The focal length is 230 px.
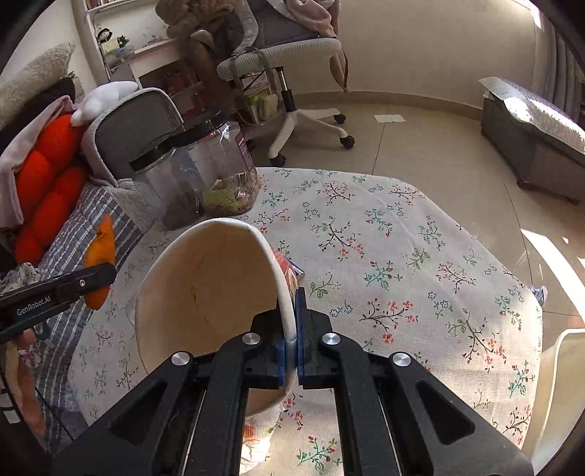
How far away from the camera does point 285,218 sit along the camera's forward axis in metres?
0.327

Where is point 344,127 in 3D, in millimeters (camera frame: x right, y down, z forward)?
(279, -598, 1082)

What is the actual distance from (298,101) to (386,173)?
115.3 centimetres

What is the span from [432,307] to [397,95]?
1.547m

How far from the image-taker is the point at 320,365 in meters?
0.069

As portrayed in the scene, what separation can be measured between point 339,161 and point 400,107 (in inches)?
32.25

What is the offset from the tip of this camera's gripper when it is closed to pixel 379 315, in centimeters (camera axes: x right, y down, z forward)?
(8.6, 4.0, 7.7)

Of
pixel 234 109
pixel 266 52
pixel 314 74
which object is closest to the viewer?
pixel 266 52

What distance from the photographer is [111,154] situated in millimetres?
314

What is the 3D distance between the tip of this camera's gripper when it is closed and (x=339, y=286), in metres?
0.123

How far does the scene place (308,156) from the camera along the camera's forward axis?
3.106ft

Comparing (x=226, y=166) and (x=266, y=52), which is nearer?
(x=226, y=166)

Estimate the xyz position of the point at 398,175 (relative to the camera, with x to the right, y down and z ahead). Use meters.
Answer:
(0.389, -0.234, 0.742)

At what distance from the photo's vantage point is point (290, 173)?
1.320 ft

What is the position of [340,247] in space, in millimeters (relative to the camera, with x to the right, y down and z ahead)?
(59, 9, 274)

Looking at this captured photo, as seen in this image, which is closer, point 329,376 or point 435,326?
point 329,376

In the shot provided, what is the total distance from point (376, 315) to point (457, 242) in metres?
0.172

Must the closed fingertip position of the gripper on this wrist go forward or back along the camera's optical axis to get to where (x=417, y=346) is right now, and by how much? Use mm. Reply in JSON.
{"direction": "forward", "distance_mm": 44}

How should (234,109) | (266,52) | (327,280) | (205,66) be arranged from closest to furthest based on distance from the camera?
(327,280) → (266,52) → (205,66) → (234,109)

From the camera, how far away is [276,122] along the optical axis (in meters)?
1.015

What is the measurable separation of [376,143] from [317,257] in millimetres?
869

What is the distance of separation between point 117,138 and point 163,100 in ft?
0.464

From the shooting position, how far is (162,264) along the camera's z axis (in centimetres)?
12.8

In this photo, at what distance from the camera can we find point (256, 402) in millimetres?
94

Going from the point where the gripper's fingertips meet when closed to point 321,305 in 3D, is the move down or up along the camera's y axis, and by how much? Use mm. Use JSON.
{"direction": "down", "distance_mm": 33}

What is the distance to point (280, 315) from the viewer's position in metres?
0.095

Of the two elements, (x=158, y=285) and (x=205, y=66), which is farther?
(x=205, y=66)
